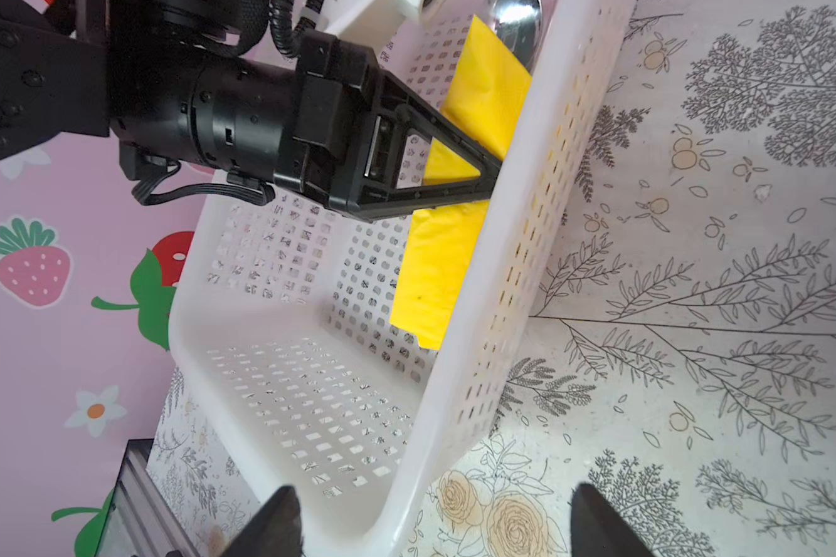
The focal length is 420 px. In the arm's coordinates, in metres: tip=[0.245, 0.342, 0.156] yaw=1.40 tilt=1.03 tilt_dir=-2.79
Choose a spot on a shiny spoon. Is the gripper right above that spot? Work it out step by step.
Shiny spoon: pixel (515, 11)
Spot straight below the gripper: (624, 476)
Gap right in the picture ≈ -0.014 m
Gap up in the picture ≈ 0.253 m
Picture right, in the arm's axes = (cos(yaw), sin(yaw)) = (cos(1.40), sin(1.40)) = (0.170, 0.985)
Picture up, in the arm's axes = (-sin(yaw), cos(yaw)) = (-0.985, 0.170)
Move = gap right × picture right + gap up × picture up = -0.014 × (0.170, 0.985) + 0.253 × (-0.985, 0.170) = (-0.252, 0.029) m
New position = tip + move = (0.245, 0.342) + (-0.252, 0.029) = (-0.007, 0.371) m
Length of the move = √((-0.252)² + 0.029²) = 0.254 m
Lined up (within 0.02 m)? 0.254 ≥ 0.02, so no
